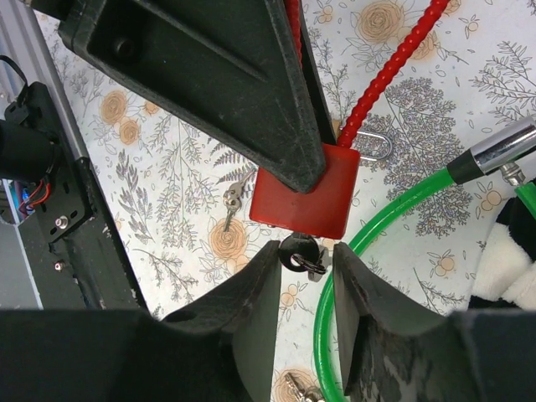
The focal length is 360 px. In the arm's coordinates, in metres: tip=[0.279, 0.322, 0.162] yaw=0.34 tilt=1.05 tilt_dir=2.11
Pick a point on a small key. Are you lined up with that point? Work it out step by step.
Small key: pixel (233, 203)
Where the gripper would land, going straight down: (307, 249)
Offset right in the image ≈ -0.128 m
Offset up in the image ≈ 0.049 m
Image right, in the arm's axes = (cos(yaw), sin(yaw)) = (cos(0.34), sin(0.34)) = (0.943, 0.333)
Image up, in the arm's axes = (-sin(yaw), cos(yaw)) = (-0.333, 0.943)
Move = offset right × image right + offset up × image up = -0.128 × (0.943, 0.333) + 0.049 × (-0.333, 0.943) = (-0.137, 0.004) m
Target = tip + move = (0.279, 0.322) + (-0.137, 0.004) = (0.142, 0.326) m
Length of the move = √((-0.137)² + 0.004²) = 0.137 m
Lined up (within 0.02 m)? 0.137 ≥ 0.02, so no
